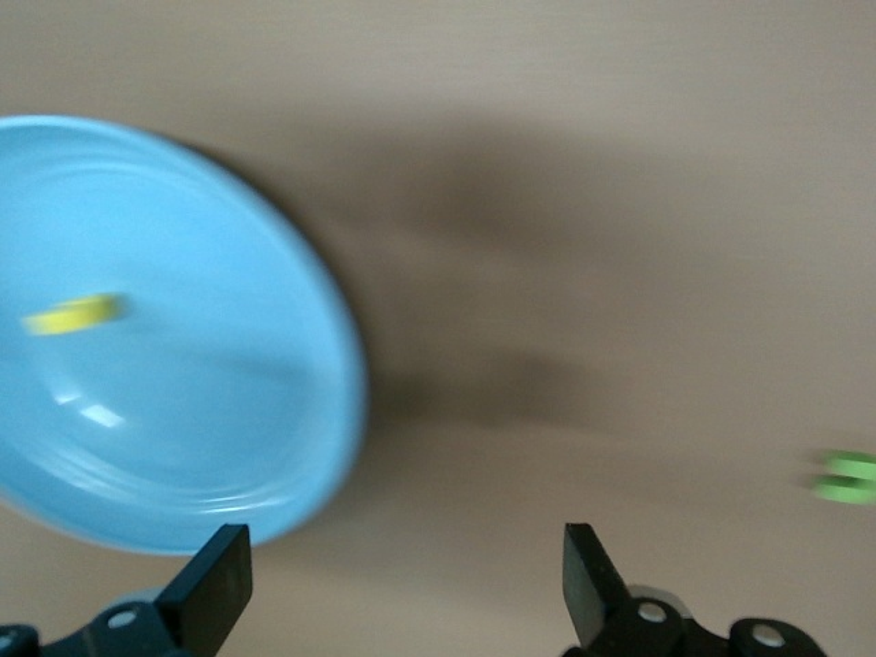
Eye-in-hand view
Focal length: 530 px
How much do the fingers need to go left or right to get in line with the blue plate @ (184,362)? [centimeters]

left 10

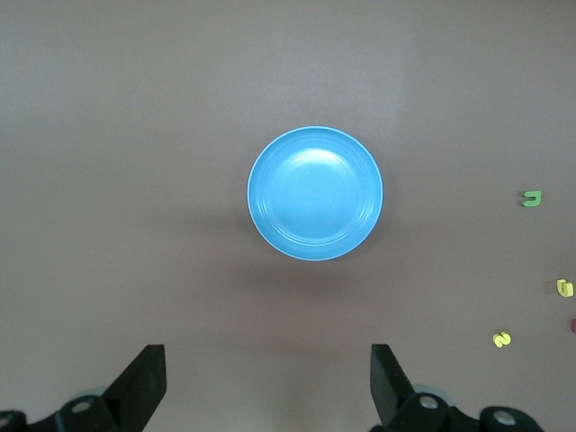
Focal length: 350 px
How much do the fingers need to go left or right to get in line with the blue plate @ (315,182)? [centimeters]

right 5

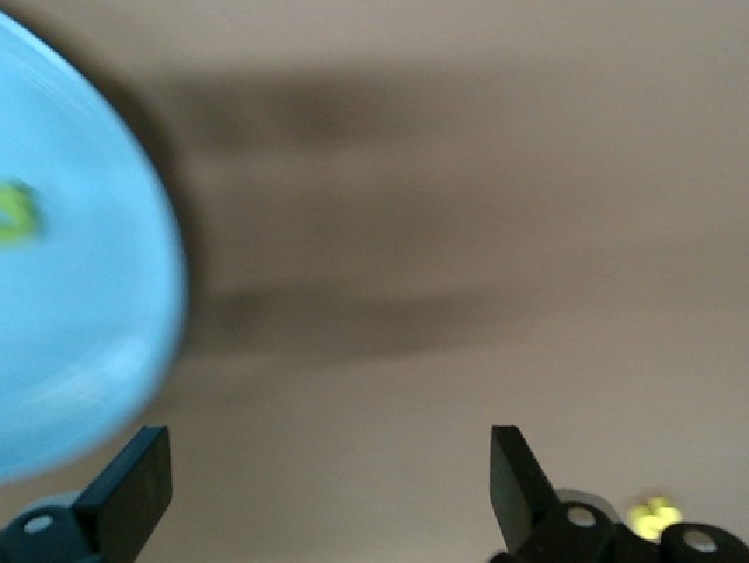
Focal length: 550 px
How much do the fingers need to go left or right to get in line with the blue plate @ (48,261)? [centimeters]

left 11

